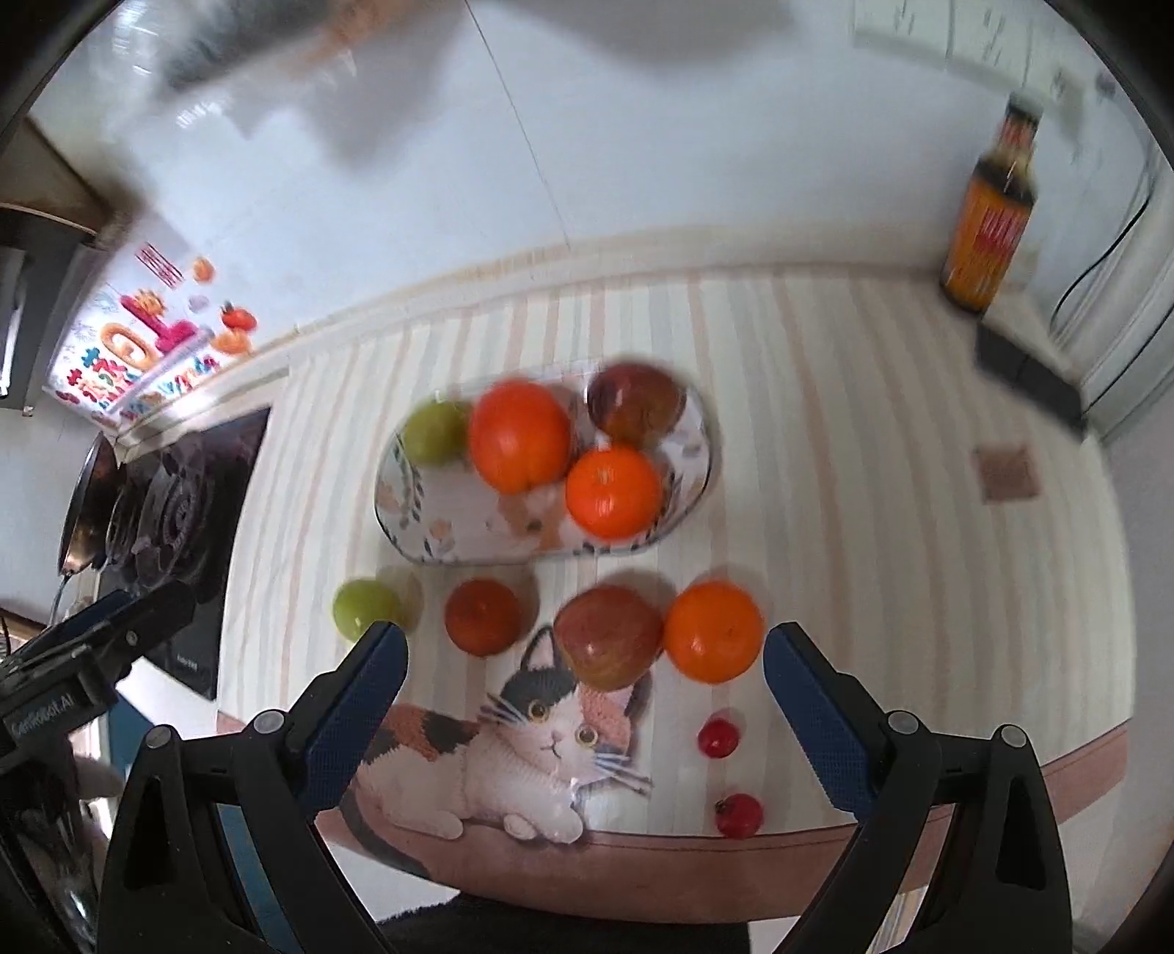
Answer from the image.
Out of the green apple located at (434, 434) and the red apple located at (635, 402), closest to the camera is the red apple.
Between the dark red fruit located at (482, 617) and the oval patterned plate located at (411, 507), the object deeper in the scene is the oval patterned plate.
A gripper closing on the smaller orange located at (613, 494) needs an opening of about 6.4 cm.
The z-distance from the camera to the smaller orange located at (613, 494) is 28.1 cm.
